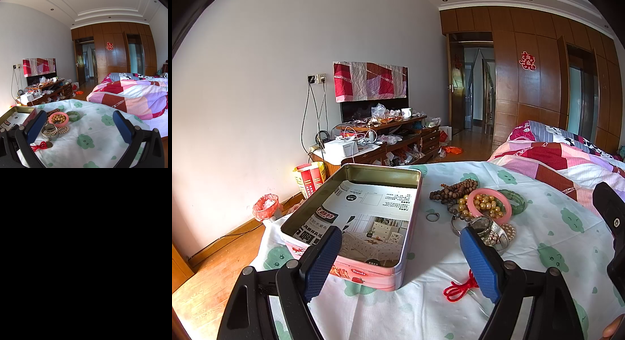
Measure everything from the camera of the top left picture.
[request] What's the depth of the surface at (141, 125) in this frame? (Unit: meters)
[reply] About 0.183 m
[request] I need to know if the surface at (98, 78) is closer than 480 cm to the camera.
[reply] Yes
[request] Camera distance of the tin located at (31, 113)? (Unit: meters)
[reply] About 0.252 m
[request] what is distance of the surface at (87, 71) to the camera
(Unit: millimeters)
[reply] About 4326 mm
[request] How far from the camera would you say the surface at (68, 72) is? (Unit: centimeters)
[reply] About 273.4 cm
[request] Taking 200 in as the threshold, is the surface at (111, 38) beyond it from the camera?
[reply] No
